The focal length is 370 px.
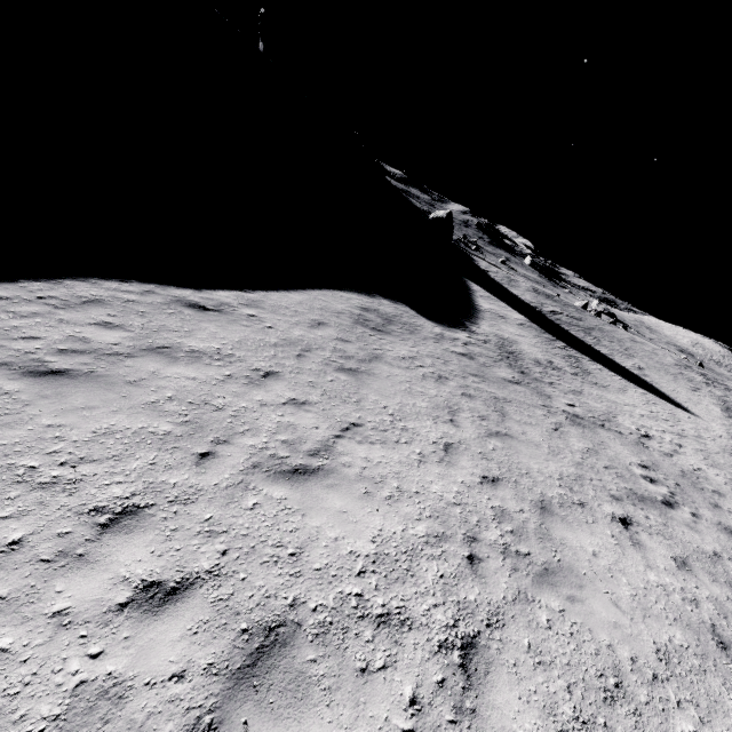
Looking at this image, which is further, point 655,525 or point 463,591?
point 655,525

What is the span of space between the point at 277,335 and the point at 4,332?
5129 mm

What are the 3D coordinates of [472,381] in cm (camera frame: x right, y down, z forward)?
(365, 53, 1251)

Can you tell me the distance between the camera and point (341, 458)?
635 centimetres

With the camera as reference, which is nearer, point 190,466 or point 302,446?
point 190,466

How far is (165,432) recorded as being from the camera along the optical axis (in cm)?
552

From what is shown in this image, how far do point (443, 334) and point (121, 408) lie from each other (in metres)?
13.4

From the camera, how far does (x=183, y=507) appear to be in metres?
4.52

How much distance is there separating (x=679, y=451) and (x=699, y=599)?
11.7 metres

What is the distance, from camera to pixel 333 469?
602cm

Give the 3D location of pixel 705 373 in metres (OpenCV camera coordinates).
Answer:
(36.19, 0.79, 39.06)

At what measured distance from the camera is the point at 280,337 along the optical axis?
959 cm

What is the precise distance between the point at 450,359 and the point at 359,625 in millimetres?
10633

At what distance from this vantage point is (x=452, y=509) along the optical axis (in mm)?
6094

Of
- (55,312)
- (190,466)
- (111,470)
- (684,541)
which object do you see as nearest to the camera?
(111,470)

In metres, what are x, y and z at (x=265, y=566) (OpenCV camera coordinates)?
(-1.15, 2.30, 4.19)

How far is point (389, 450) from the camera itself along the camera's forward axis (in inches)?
277

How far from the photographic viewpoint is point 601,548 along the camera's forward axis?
6.70 m

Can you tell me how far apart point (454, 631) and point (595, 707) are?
65.3 inches

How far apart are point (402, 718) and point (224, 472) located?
344cm

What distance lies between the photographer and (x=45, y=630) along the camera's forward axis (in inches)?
121

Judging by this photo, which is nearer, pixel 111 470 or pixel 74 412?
pixel 111 470

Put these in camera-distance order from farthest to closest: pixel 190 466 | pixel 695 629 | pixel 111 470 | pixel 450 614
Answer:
pixel 695 629
pixel 190 466
pixel 111 470
pixel 450 614
